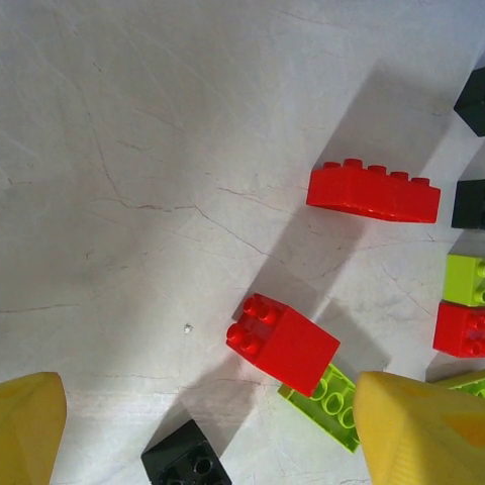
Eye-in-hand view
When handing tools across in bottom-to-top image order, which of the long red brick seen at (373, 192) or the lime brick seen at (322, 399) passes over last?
the long red brick
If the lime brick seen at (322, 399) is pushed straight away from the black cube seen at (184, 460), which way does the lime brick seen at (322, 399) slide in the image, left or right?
right
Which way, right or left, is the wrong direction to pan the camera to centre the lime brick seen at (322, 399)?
left
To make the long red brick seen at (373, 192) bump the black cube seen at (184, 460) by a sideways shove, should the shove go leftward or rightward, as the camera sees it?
leftward
